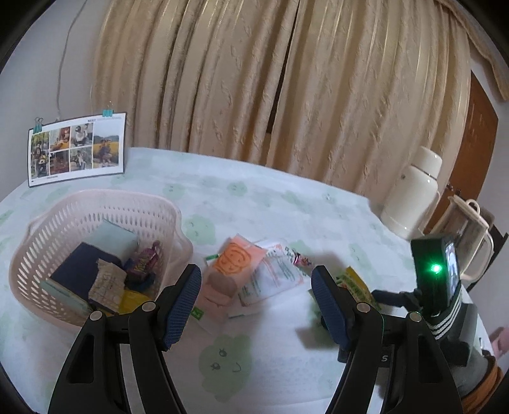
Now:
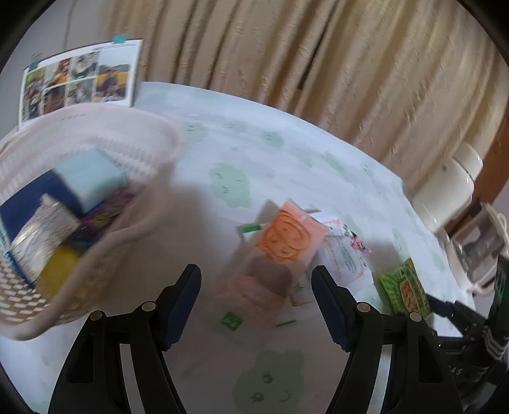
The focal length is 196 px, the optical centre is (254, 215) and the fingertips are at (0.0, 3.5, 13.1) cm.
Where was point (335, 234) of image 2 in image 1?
[277, 255]
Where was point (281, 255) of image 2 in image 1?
[228, 271]
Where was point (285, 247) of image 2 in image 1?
[232, 266]
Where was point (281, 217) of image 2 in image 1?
[230, 247]
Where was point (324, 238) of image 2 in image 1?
[263, 258]
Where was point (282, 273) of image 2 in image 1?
[229, 282]
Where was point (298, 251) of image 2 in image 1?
[241, 268]
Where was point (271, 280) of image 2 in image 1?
[222, 287]
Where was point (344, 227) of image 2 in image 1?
[286, 249]
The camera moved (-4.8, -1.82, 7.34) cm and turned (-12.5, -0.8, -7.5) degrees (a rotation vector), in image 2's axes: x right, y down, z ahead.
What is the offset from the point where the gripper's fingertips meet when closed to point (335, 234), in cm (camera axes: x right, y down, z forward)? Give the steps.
In image 1: (277, 255)
Lens distortion: too large to triangulate
Depth ≈ 16.8 cm
Right of the camera ≈ 7.4 cm
Down from the camera ≈ 1.7 cm
Offset = (right, down, depth) − fingertips = (7.4, 1.7, 16.8) − (0.0, 3.5, 13.1) = (7.4, -1.8, 3.7) cm
Between the fingers? no
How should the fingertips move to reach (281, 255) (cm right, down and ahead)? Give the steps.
In image 1: (228, 271)
Lens distortion: small
With the camera's turn undone = (228, 271) rotated by (12.5, 0.8, 7.5) degrees = (228, 223)
Parallax in x = 228 − 281 = -53 px
Pixels from centre = 228 − 254 = -26 px
Depth = (focal length × move right − pixels from centre × move ahead) / parallax = (196 × (-4.8) − (-26) × 7.34) / (-53) = (-940.8 − (-190.84)) / (-53) = -749.96 / (-53) = 14.2 cm
Right of the camera = (x − centre x) × depth / focal length = (281 − 254) × 14.2 / 196 = 2.0 cm
Down from the camera = (y − centre y) × depth / focal length = (255 − 215) × 14.2 / 196 = 2.9 cm
Offset = (right, down, depth) − fingertips = (2.0, 2.9, 14.2) − (0.0, 3.5, 13.1) = (2.0, -0.6, 1.1) cm
Between the fingers? maybe
